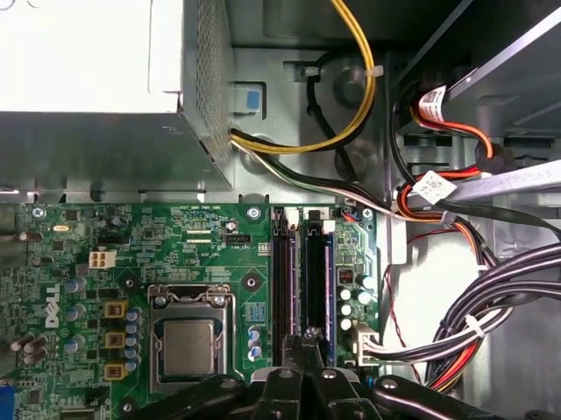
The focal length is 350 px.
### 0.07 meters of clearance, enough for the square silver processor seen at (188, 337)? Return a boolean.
true

